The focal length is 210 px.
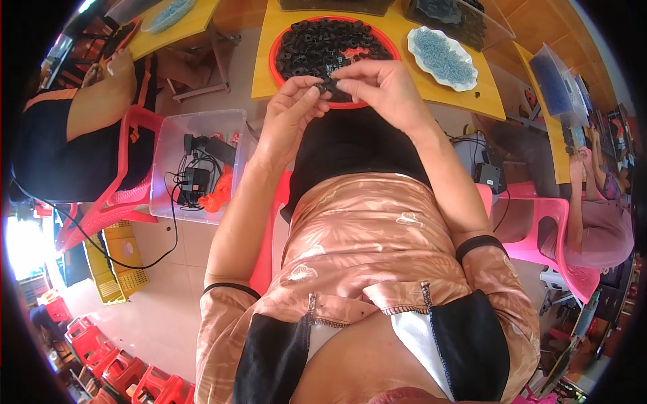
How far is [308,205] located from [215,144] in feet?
1.369

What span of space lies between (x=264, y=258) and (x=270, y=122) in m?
0.226

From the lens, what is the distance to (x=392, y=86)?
0.659ft

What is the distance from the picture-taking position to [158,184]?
18.66 inches

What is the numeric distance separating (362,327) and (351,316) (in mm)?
18

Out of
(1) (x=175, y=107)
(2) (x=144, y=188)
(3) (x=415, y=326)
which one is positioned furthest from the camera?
(1) (x=175, y=107)

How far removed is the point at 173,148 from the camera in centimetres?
51.9

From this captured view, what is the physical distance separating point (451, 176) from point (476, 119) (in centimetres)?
97.1

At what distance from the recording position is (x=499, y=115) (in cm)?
36.2

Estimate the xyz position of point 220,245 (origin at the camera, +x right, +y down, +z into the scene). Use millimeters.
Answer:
(-162, 60, 278)

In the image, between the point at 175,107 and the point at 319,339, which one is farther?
the point at 175,107

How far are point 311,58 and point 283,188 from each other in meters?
0.271

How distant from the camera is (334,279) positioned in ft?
0.700

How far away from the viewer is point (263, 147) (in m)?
0.256

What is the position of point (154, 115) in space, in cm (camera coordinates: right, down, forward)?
(-56.2, -28.8, 44.6)

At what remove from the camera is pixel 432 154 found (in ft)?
0.775

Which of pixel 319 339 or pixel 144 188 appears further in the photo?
pixel 144 188

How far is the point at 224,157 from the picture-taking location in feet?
1.827

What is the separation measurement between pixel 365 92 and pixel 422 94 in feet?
0.728

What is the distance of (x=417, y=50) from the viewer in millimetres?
321

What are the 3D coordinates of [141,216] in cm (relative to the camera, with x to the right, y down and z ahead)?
(-95.5, 5.5, 73.8)

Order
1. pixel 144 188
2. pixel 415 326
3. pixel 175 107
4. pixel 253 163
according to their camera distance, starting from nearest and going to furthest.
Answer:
pixel 415 326, pixel 253 163, pixel 144 188, pixel 175 107
